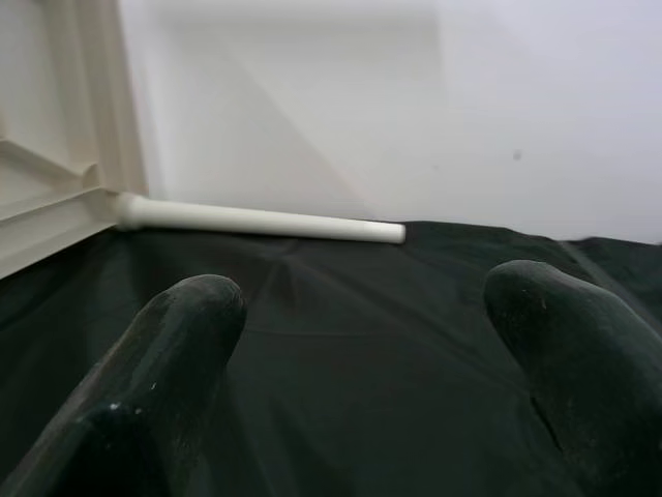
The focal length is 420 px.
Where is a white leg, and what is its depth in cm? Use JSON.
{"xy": [260, 218], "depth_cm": 57.4}
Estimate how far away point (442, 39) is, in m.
0.511
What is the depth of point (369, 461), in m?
0.265
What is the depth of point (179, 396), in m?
0.068
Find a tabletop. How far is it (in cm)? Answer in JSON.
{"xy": [63, 156], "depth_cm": 45.6}
